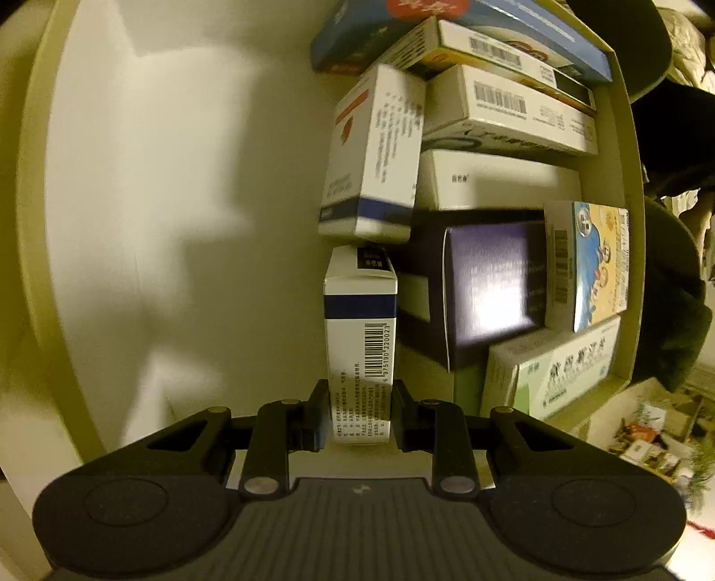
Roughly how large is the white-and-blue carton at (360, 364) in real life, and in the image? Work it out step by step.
Actual size: about 8.5 cm
Edges: (360, 247), (360, 444)
Size in pixels = 444 - 247 = 197 px
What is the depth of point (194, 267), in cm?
16.3
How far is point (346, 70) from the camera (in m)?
0.161
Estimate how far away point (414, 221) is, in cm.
14.7
